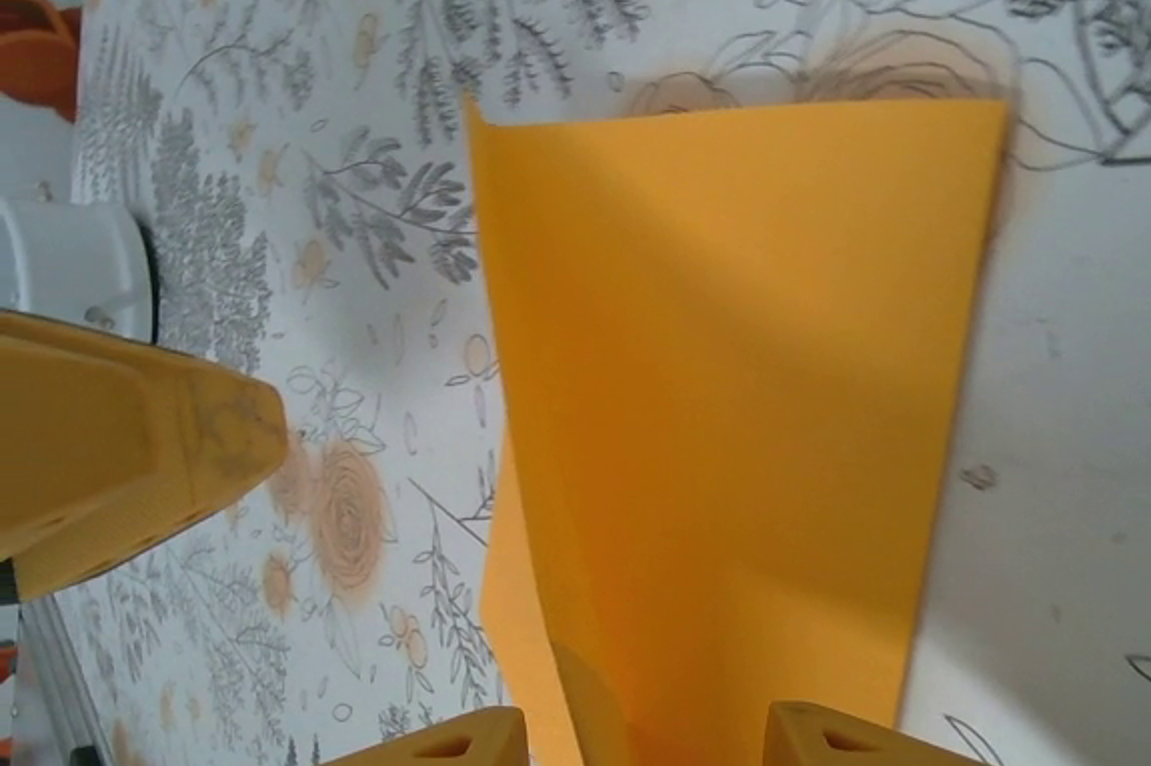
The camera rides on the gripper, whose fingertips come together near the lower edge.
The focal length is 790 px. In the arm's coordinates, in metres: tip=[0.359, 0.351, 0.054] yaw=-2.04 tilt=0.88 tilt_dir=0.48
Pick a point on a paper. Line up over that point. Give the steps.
Paper: pixel (731, 377)
Going straight down, the gripper lands at: (811, 683)
Error right in the picture ≈ -0.011 m
Error up in the picture ≈ 0.047 m
Picture right, in the arm's axes = (cos(yaw), sin(yaw)) = (cos(-2.04), sin(-2.04)) = (-0.452, -0.892)
Picture up, in the arm's axes = (-sin(yaw), cos(yaw)) = (0.892, -0.452)
Move = error right · picture right + error up · picture up = -0.011 · (-0.452, -0.892) + 0.047 · (0.892, -0.452) = (0.047, -0.011) m
Target = tip + move = (0.359, 0.351) + (0.047, -0.011) = (0.406, 0.340) m
Length of the move = √(0.047² + (-0.011)²) = 0.048 m
Lined up before the move (within 0.02 m)? 0.048 ≥ 0.02, so no
